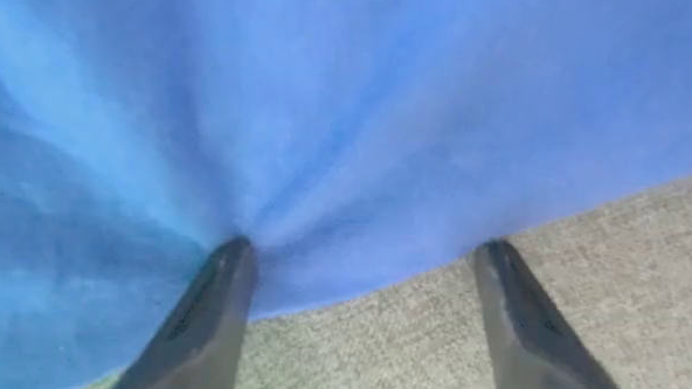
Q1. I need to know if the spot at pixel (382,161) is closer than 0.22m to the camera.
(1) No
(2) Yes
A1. 2

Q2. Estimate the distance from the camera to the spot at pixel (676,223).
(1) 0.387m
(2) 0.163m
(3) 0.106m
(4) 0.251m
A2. 3

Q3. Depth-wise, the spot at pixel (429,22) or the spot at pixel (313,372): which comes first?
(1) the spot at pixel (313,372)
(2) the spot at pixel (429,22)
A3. 2

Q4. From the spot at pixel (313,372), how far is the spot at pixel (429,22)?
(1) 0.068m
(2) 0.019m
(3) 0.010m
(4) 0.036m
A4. 1

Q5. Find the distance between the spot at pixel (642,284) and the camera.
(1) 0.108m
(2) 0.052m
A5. 1

